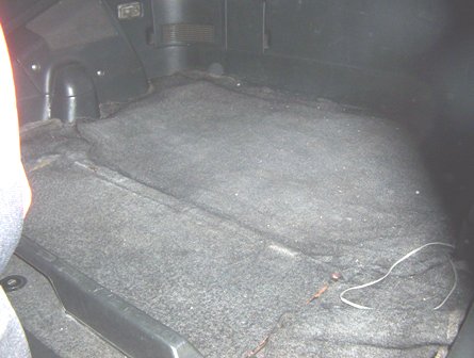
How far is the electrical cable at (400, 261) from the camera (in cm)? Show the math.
Edges: (341, 291), (453, 293)
Physical span ≈ 16.8 cm
Span in pixels = sqrt((453 - 341)^2 + (293 - 291)^2) = 112 px
Focal length ≈ 530 px
Distance from the camera = focal length * physical span / span in pixels = 530 * 16.8 / 112 = 79.5 cm
